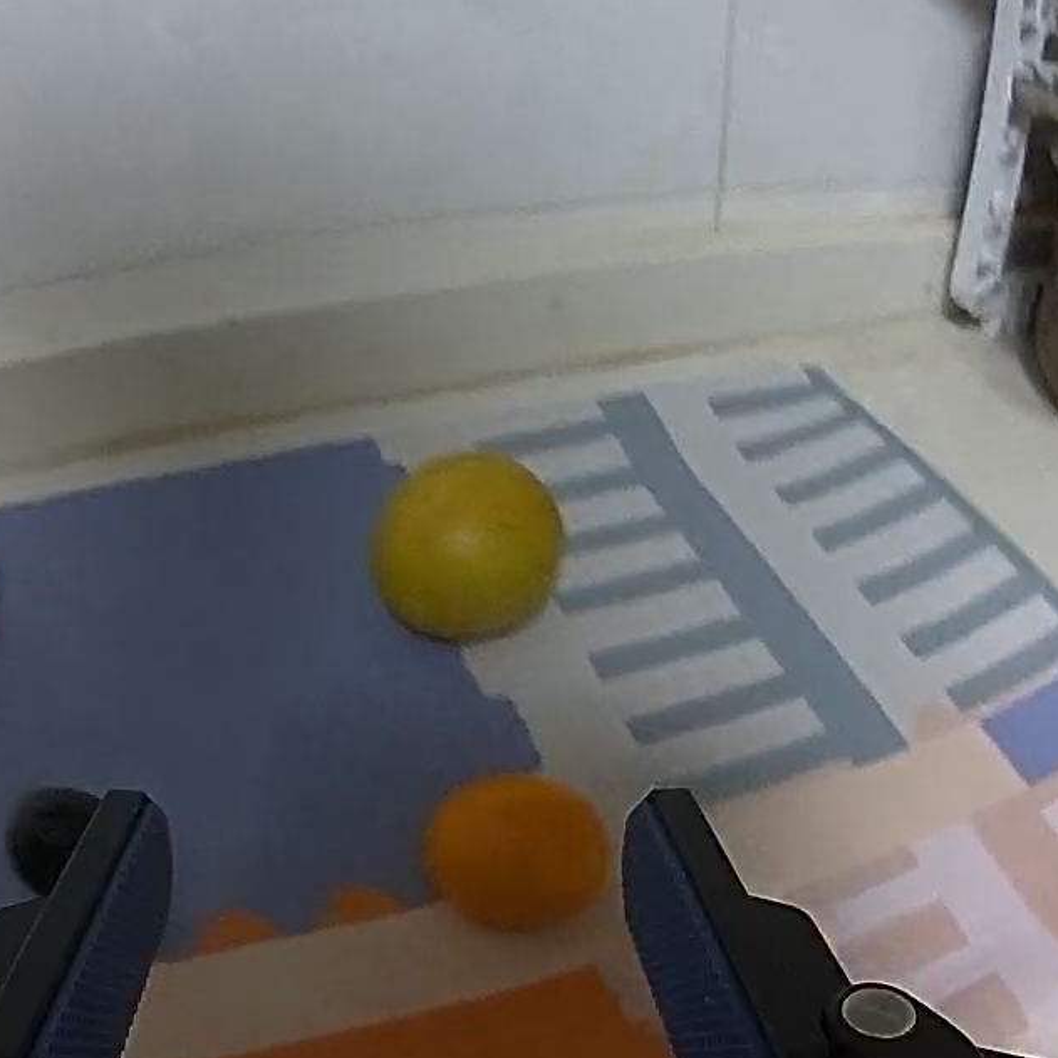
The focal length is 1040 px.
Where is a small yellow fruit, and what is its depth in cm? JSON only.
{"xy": [468, 540], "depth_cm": 25.7}
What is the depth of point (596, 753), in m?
0.248
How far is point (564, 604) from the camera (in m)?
0.291
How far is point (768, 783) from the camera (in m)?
0.236
